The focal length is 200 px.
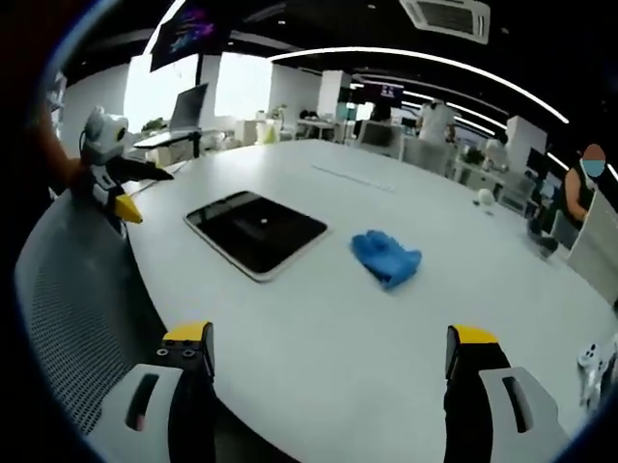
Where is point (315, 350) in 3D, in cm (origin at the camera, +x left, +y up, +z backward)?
(0.6, -10.7, -17.0)

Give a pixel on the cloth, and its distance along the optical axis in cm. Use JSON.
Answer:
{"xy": [386, 256], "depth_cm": 27.7}

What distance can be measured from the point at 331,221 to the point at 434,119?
7.323 ft

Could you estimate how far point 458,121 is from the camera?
14.816ft

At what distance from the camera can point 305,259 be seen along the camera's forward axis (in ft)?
0.899

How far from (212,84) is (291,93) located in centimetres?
247.4

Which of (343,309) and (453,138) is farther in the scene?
(453,138)

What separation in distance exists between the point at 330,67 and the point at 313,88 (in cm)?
104.9

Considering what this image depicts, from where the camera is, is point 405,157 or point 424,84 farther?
point 424,84

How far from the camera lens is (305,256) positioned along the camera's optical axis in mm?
281

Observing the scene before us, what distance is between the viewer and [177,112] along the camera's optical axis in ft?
2.472

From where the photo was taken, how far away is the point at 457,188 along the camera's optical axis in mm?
784

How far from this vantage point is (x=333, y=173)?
627 millimetres

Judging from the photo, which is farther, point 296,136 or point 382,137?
point 296,136

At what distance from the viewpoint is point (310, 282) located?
242mm

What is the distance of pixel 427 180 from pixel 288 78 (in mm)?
6158

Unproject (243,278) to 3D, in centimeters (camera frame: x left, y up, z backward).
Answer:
(9.5, -5.1, -23.2)

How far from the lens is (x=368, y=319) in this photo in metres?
0.204

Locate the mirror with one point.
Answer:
(256, 231)
